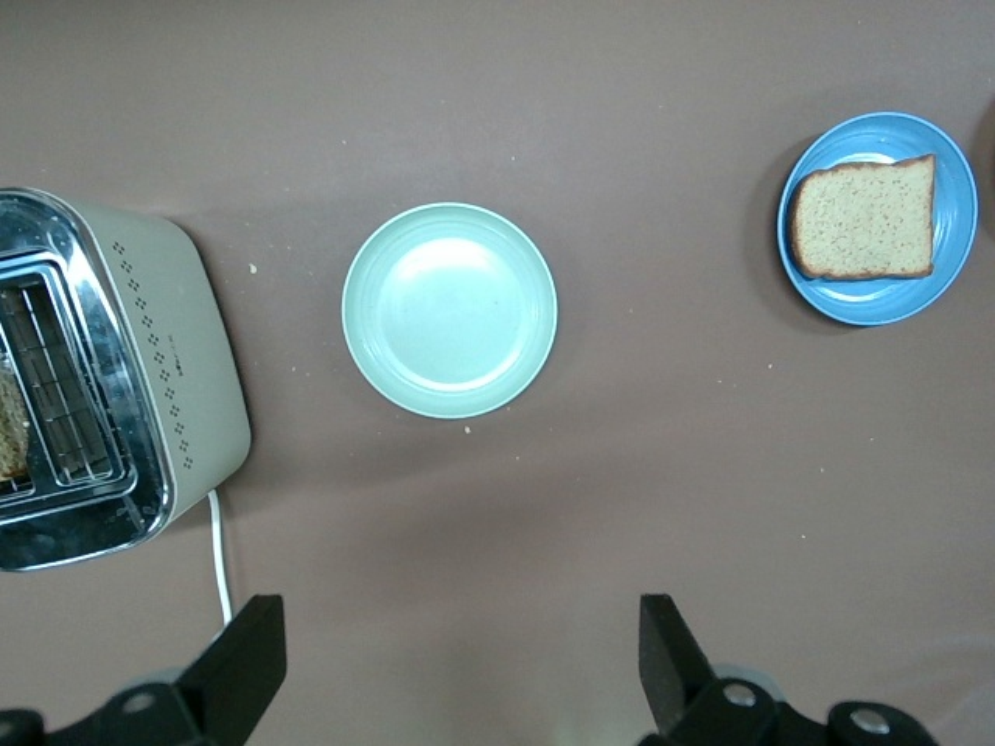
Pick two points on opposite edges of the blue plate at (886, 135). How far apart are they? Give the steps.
Actual size ≈ 20.1 cm
Opposite edges: (877, 114), (877, 324)
Apparent size = 324 - 114 = 210 px
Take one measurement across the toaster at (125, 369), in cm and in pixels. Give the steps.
Actual size ≈ 24.5 cm
Opposite edges: (125, 212), (125, 547)
Apparent size = 547 - 212 = 335 px
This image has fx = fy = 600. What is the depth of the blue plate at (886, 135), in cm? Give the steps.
Depth = focal length × actual size / apparent size = 600 × 20.1 / 210 = 57.4 cm
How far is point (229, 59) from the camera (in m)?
0.532
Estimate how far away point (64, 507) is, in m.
0.403
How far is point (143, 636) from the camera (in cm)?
61.0
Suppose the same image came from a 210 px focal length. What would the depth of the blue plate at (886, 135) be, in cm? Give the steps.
Depth = focal length × actual size / apparent size = 210 × 20.1 / 210 = 20.1 cm
